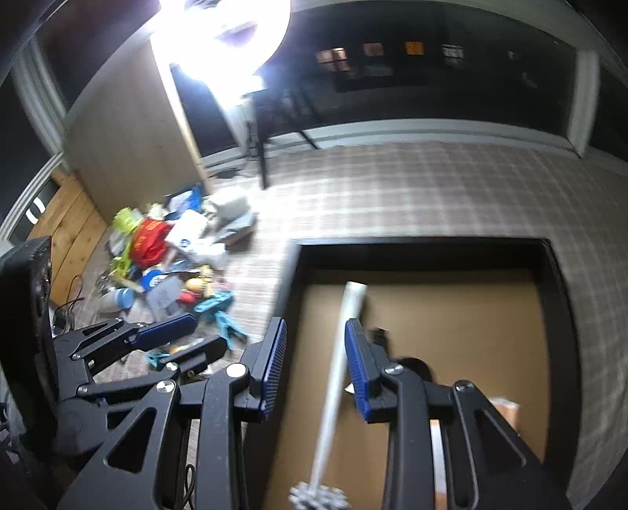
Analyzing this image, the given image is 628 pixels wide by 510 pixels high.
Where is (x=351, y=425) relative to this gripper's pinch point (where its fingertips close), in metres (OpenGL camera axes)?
(0.033, -0.117, -0.060)

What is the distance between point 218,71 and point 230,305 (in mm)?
405

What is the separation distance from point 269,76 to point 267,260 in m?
0.32

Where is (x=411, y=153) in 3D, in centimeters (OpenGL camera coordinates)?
(18.1, 20.3, -39.7)

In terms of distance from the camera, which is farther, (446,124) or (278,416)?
(446,124)

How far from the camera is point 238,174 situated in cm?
50.7

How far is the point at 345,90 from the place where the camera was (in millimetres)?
415

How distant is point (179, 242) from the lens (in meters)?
0.37

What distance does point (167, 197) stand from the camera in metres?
0.49

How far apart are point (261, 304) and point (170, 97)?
1.450 ft

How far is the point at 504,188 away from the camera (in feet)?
0.97

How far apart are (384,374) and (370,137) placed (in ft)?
1.63

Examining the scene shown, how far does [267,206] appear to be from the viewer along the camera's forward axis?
406mm

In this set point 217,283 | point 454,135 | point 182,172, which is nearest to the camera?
point 217,283

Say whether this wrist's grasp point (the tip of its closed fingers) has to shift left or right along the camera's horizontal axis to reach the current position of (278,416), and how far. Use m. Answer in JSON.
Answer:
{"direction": "left", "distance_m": 0.037}

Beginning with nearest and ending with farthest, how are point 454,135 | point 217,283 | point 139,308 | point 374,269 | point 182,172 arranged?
1. point 374,269
2. point 217,283
3. point 139,308
4. point 454,135
5. point 182,172

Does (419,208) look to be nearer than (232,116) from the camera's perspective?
Yes

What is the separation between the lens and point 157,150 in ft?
1.38

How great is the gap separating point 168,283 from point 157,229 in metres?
0.17

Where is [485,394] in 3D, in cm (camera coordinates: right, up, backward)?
(16.6, -12.9, -16.4)

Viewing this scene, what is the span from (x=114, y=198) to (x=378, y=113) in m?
0.79

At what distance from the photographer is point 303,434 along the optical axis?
0.633 ft

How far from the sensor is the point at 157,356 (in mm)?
272

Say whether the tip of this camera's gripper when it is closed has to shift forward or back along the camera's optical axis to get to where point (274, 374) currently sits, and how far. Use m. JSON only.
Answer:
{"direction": "back", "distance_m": 0.045}

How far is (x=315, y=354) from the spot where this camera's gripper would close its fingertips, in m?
0.13

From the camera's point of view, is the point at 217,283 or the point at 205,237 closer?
the point at 217,283

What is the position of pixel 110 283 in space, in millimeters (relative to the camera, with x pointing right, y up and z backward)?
(-497, -52, -431)
